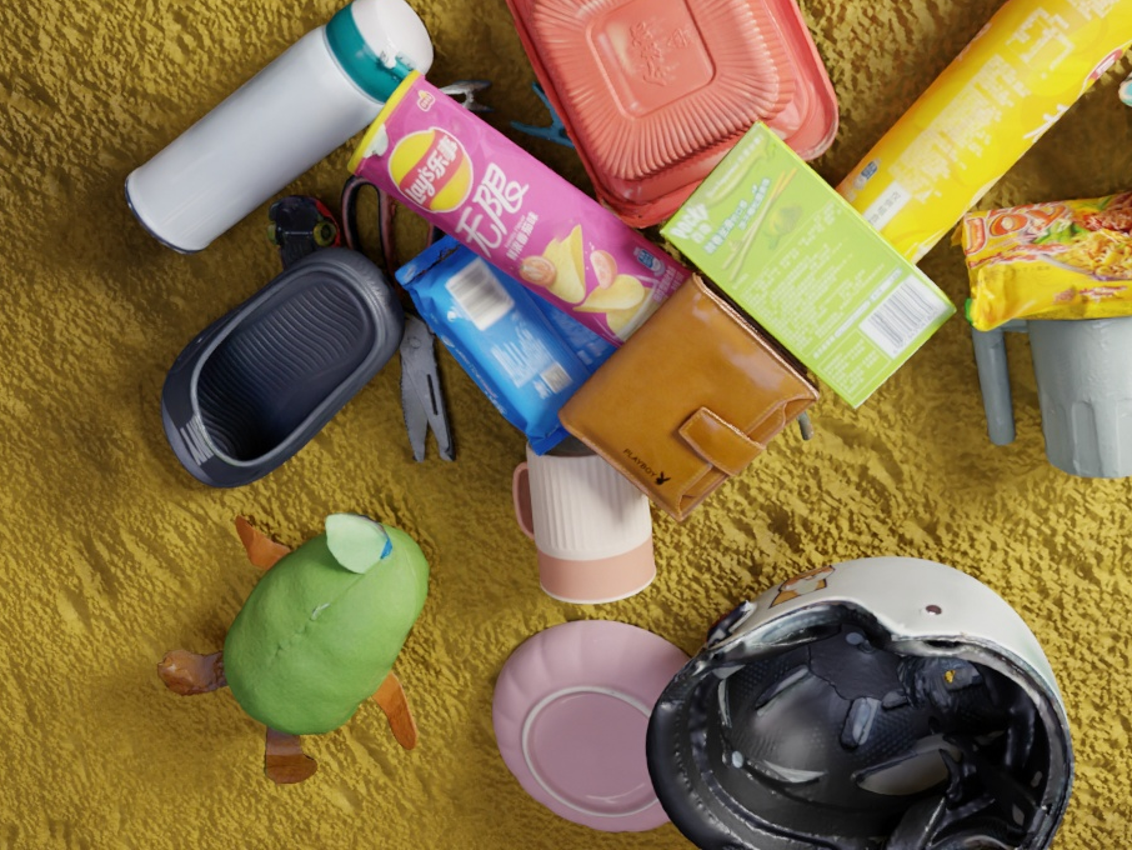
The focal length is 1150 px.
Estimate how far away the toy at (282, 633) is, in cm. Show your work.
Edge pixels: (157, 664), (394, 664)
Actual span across the line of sight ≈ 18.1 cm
Span in pixels = 394 - 157 = 237 px
Distance from the camera = focal length * actual span / span in pixels = 1150 * 18.1 / 237 = 87.8 cm
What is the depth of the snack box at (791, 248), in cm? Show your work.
Edge pixels: (708, 175), (906, 360)
Actual span across the line of sight ≈ 15.6 cm
Span in pixels = sqrt((906 - 708)^2 + (360 - 175)^2) = 271 px
Distance from the camera = focal length * actual span / span in pixels = 1150 * 15.6 / 271 = 66.2 cm
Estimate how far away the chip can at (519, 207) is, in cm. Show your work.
Edge pixels: (376, 116), (650, 314)
Actual span across the line of sight ≈ 20.6 cm
Span in pixels = sqrt((650 - 376)^2 + (314 - 116)^2) = 338 px
Distance from the camera = focal length * actual span / span in pixels = 1150 * 20.6 / 338 = 70.1 cm
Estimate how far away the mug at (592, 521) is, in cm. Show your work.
Edge pixels: (573, 438), (573, 603)
Actual span across the line of sight ≈ 11.6 cm
Span in pixels = 603 - 438 = 165 px
Distance from the camera = focal length * actual span / span in pixels = 1150 * 11.6 / 165 = 80.8 cm
